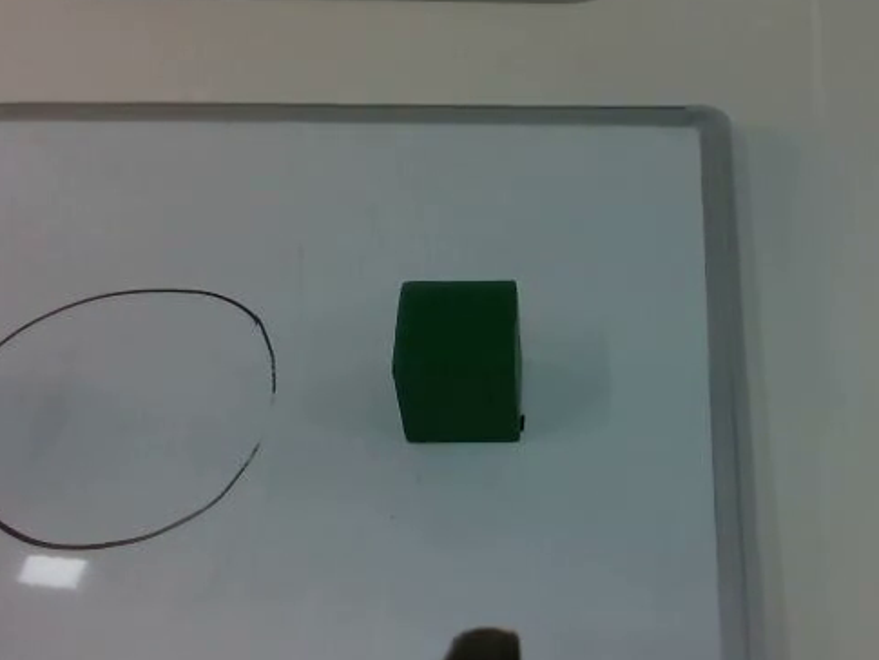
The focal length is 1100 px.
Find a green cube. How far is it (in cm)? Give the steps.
Location: (457, 359)
Opposite edges: (454, 282), (458, 442)
Size in the image = √((458 - 454)² + (442 - 282)²) = 160 px
True size ≈ 6.7 cm
Distance from the camera = focal length × true size / size in the image = 1100 × 6.7 / 160 = 46.1 cm
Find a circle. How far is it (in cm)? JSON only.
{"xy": [265, 370], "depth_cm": 50.0}
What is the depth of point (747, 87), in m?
0.627
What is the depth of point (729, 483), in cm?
45.3
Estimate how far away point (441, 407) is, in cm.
44.8
